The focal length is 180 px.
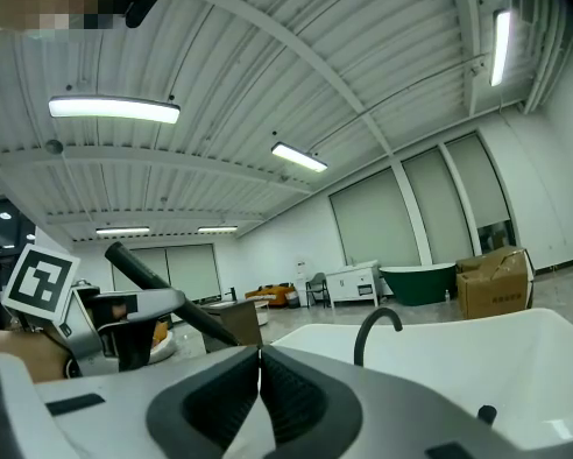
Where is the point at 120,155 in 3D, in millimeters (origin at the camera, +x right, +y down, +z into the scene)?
(-2021, -1032, 1598)

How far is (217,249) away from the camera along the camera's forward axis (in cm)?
536.5

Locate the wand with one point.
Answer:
[136,269]

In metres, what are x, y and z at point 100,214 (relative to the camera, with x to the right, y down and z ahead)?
(-3.810, -0.468, 2.509)

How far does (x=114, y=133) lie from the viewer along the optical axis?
4.633ft

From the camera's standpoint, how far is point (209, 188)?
3.273m

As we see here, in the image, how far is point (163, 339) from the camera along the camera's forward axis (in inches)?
83.84

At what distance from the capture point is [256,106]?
6.379 feet

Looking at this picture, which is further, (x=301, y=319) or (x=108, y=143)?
(x=301, y=319)

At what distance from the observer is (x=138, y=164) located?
2030mm

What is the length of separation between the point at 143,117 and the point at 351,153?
341.3 centimetres

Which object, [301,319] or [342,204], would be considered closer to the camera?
[301,319]

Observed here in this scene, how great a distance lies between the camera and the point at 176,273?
4.620m

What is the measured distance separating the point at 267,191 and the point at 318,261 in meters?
2.113

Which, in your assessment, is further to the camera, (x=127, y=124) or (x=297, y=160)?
(x=297, y=160)

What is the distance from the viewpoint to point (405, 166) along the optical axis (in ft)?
10.697

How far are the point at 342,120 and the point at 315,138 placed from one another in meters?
0.509

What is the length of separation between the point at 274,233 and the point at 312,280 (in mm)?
1882
